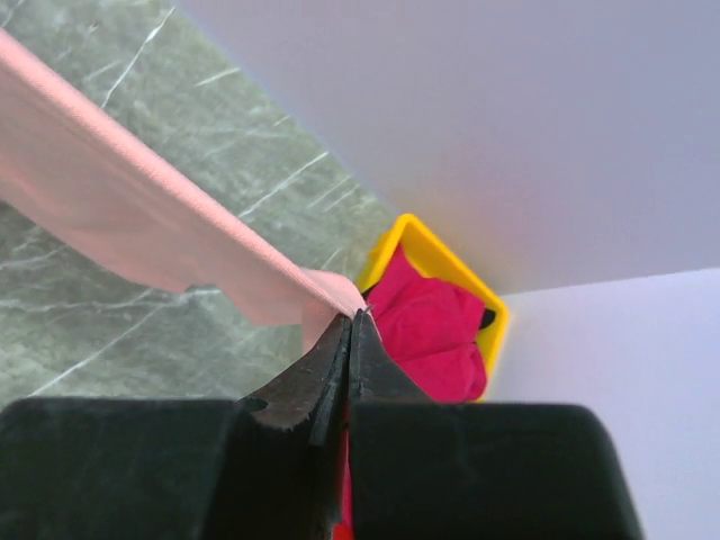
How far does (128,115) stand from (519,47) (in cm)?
39.0

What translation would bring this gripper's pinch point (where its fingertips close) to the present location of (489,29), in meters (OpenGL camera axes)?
(0.108, 0.221, -0.224)

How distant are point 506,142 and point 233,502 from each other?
1.575 ft

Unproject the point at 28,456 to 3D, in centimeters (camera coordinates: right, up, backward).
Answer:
(-2.4, -1.3, -3.1)

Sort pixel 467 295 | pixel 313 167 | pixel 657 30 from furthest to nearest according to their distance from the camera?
pixel 467 295
pixel 313 167
pixel 657 30

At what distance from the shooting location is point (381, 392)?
0.082 metres

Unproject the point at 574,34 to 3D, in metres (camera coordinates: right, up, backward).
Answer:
(0.162, 0.185, -0.346)

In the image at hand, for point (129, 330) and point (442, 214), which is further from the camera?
point (442, 214)

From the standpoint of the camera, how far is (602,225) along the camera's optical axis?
50.0 cm

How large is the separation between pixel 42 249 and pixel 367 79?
35.8 centimetres

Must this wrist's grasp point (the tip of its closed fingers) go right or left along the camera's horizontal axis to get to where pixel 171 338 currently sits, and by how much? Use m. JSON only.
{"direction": "left", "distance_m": 0.197}

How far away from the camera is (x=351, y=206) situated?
61.3cm

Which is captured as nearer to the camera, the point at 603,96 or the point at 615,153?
the point at 603,96

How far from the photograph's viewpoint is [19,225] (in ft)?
1.278

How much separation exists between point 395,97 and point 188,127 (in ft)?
0.768

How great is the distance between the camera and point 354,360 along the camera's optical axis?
10.0 cm

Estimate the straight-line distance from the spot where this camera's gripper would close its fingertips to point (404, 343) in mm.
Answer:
389

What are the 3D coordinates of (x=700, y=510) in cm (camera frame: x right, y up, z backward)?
(28.2, -20.6, -37.3)

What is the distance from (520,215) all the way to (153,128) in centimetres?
43.3

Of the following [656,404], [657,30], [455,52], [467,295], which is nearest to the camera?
[657,30]

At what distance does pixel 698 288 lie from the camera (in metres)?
0.482

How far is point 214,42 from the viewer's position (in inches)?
20.78

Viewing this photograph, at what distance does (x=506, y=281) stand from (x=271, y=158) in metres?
0.391

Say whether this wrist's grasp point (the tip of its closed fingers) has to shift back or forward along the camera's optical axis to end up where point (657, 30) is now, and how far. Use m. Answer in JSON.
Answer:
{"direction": "forward", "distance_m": 0.170}

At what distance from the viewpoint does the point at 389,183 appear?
60.8cm

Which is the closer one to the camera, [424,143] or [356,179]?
[424,143]

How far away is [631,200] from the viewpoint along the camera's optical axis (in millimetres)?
453
